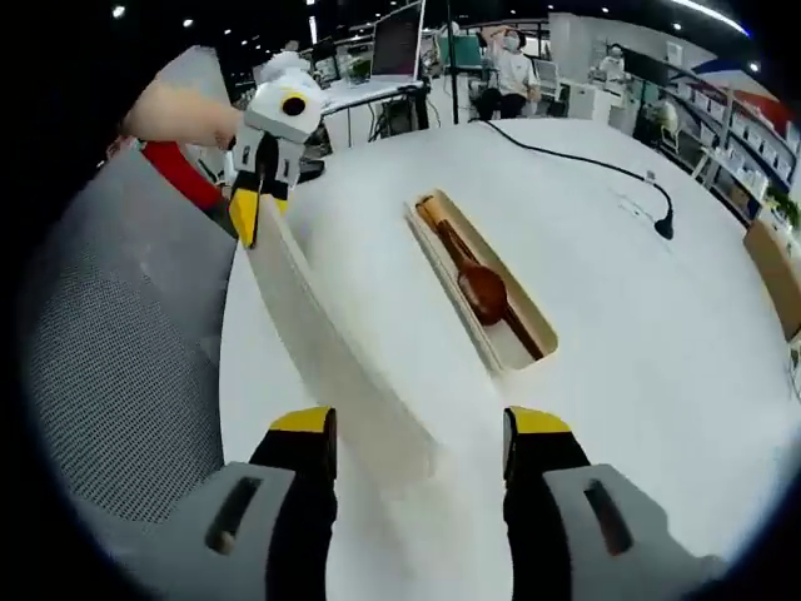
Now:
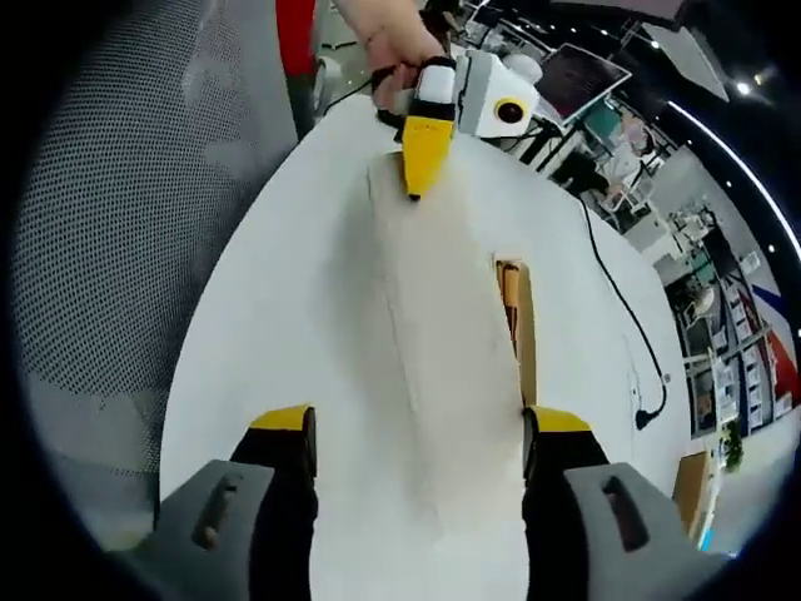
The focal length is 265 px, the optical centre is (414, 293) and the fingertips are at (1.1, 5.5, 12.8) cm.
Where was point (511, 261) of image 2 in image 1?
[425, 195]
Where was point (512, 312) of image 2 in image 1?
[443, 225]
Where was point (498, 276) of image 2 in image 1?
[419, 212]
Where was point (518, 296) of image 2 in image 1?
[444, 210]
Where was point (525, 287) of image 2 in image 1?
[446, 203]
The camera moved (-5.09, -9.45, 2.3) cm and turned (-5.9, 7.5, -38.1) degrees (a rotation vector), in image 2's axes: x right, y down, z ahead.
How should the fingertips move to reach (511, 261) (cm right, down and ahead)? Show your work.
Match in image 1: (425, 195)
Lens distortion: small
Without the rotation = (425, 195) rotated by (5.9, -7.5, 38.1) degrees = (461, 184)
Shift in y = 184 - 261 = -77 px
Pixels from centre = 184 - 293 = -109 px
Depth = (focal length · move down - pixels from centre · move ahead) / shift = (265 · (-9.45) - (-109) · 2.3) / (-77) = (-2504.25 - (-250.7)) / (-77) = -2253.55 / (-77) = 29.3 cm
Right of the camera ≈ 11.3 cm
Down from the camera ≈ -3.7 cm
From the fingertips = (right, down, depth) - fingertips = (11.3, -3.7, 29.3) - (1.1, 5.5, 12.8) = (10.2, -9.2, 16.5) cm
Would the fingertips close on that exact spot? no
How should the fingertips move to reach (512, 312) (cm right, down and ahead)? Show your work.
Match in image 1: (443, 225)
Lens distortion: small
Without the rotation = (443, 225) rotated by (5.9, -7.5, 38.1) degrees = (456, 220)
Shift in y = 220 - 312 = -92 px
Pixels from centre = 220 - 293 = -73 px
Depth = (focal length · move down - pixels from centre · move ahead) / shift = (265 · (-9.45) - (-73) · 2.3) / (-92) = (-2504.25 - (-167.9)) / (-92) = -2336.35 / (-92) = 25.4 cm
Right of the camera ≈ 9.9 cm
Down from the camera ≈ 1.9 cm
From the fingertips = (right, down, depth) - fingertips = (9.9, 1.9, 25.4) - (1.1, 5.5, 12.8) = (8.8, -3.6, 12.6) cm
Would the fingertips close on that exact spot? no
